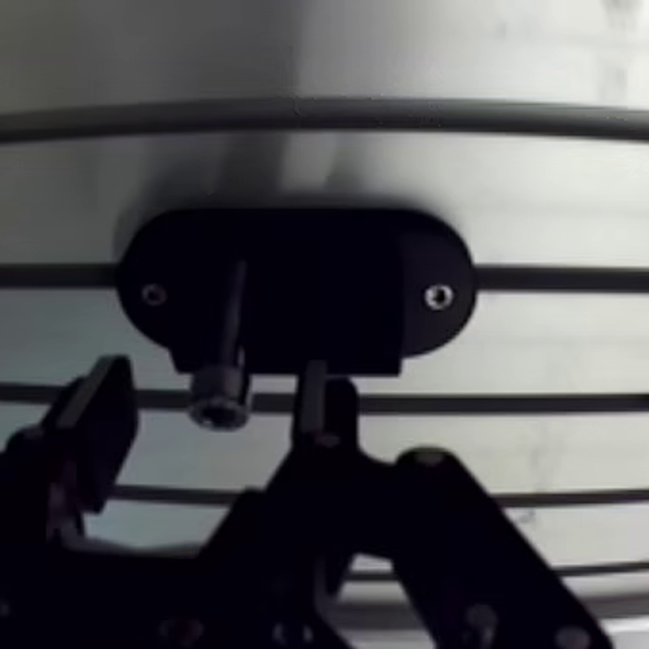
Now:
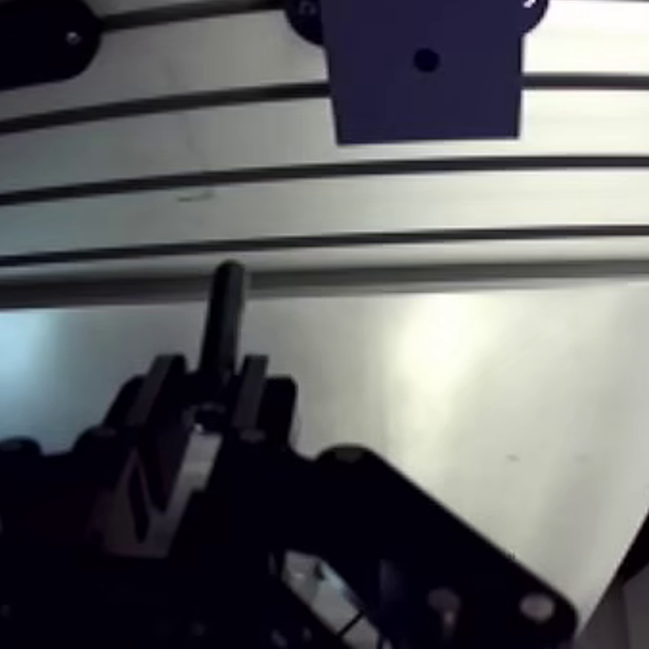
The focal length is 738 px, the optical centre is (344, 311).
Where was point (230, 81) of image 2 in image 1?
[630, 382]
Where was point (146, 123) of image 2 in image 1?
[484, 427]
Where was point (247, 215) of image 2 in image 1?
[564, 541]
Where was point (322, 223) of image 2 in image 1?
out of view
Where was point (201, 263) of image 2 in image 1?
hidden
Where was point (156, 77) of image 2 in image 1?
[529, 367]
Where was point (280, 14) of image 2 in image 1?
out of view
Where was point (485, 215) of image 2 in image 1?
out of view
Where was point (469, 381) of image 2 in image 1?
out of view
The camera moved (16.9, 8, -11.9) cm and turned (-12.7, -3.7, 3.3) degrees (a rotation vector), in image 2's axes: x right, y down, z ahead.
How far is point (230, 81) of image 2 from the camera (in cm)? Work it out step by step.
Same point in image 1: (630, 382)
Lens distortion: too large to triangulate
Depth by eye ≈ 34.8 cm
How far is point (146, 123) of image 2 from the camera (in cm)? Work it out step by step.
Same point in image 1: (484, 427)
Lens distortion: too large to triangulate
Depth by eye ≈ 36.7 cm
